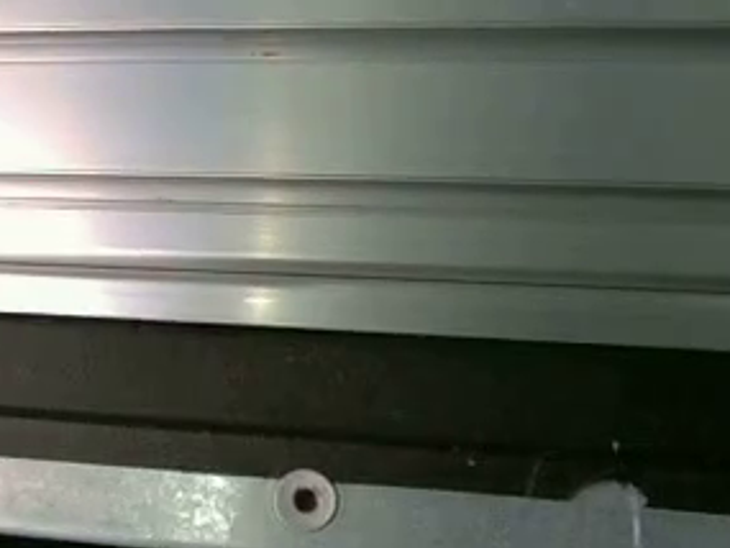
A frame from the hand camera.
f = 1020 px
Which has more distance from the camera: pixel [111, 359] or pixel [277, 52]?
pixel [277, 52]
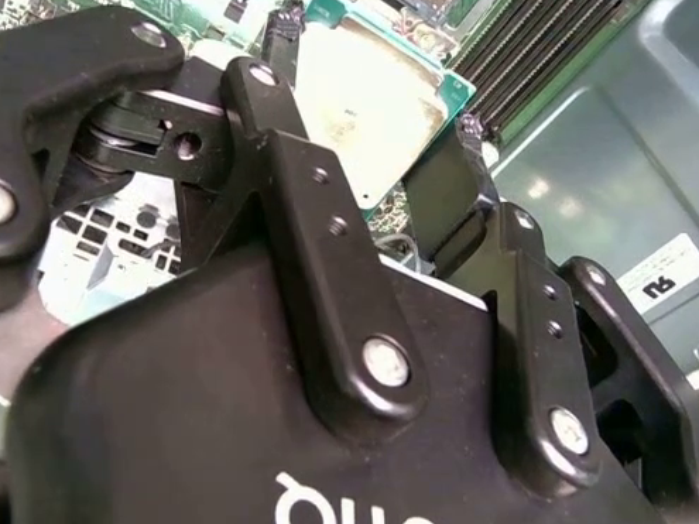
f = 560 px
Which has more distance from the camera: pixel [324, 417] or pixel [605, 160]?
pixel [605, 160]
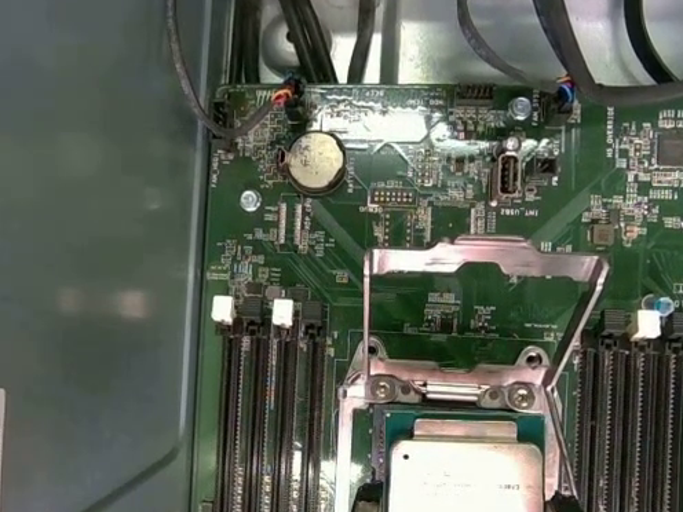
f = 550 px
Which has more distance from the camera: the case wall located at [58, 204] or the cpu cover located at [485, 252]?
the cpu cover
